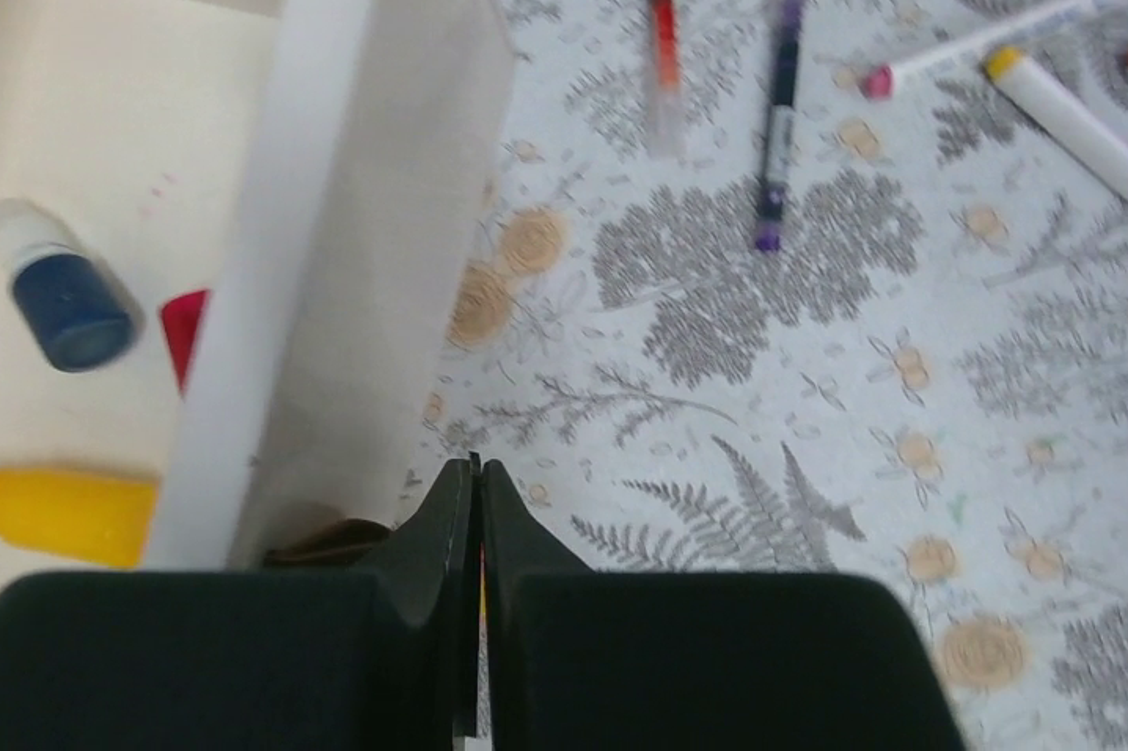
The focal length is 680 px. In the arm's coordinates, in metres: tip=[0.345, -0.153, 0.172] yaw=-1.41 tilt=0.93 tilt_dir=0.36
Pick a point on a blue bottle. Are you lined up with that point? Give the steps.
Blue bottle: pixel (76, 318)
Where the gripper would land if lowered vertically: (572, 435)
Offset right in the image ≈ -0.101 m
Offset up in the image ≈ 0.035 m
Image right, in the arm's axes = (cos(yaw), sin(yaw)) = (cos(-1.41), sin(-1.41)) = (0.160, -0.987)
Image up, in the arm's axes = (-sin(yaw), cos(yaw)) = (0.987, 0.160)
Move = offset right × image right + offset up × image up = -0.101 × (0.160, -0.987) + 0.035 × (0.987, 0.160) = (0.018, 0.105) m
Goal = tip + move = (0.345, -0.153) + (0.018, 0.105) = (0.363, -0.048) m
Distance to move = √(0.018² + 0.105²) = 0.107 m
Lined up (within 0.02 m)? 0.107 ≥ 0.02, so no
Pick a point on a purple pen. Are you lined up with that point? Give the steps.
Purple pen: pixel (775, 197)
Where the gripper would land if lowered vertically: (572, 435)
Offset right in the image ≈ 0.085 m
Offset up in the image ≈ 0.100 m
Image right, in the arm's axes = (cos(yaw), sin(yaw)) = (cos(-1.41), sin(-1.41)) = (0.160, -0.987)
Image up, in the arm's axes = (-sin(yaw), cos(yaw)) = (0.987, 0.160)
Move = offset right × image right + offset up × image up = 0.085 × (0.160, -0.987) + 0.100 × (0.987, 0.160) = (0.112, -0.068) m
Goal = tip + move = (0.345, -0.153) + (0.112, -0.068) = (0.457, -0.221) m
Distance to move = √(0.112² + (-0.068)²) = 0.131 m
Lined up (within 0.02 m)? 0.131 ≥ 0.02, so no
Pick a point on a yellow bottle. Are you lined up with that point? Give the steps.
Yellow bottle: pixel (66, 514)
Where the gripper would land if lowered vertically: (572, 435)
Offset right in the image ≈ -0.105 m
Offset up in the image ≈ -0.014 m
Image right, in the arm's axes = (cos(yaw), sin(yaw)) = (cos(-1.41), sin(-1.41)) = (0.160, -0.987)
Image up, in the arm's axes = (-sin(yaw), cos(yaw)) = (0.987, 0.160)
Move = offset right × image right + offset up × image up = -0.105 × (0.160, -0.987) + (-0.014) × (0.987, 0.160) = (-0.031, 0.101) m
Goal = tip + move = (0.345, -0.153) + (-0.031, 0.101) = (0.314, -0.052) m
Distance to move = √((-0.031)² + 0.101²) = 0.106 m
Lined up (within 0.02 m)? 0.106 ≥ 0.02, so no
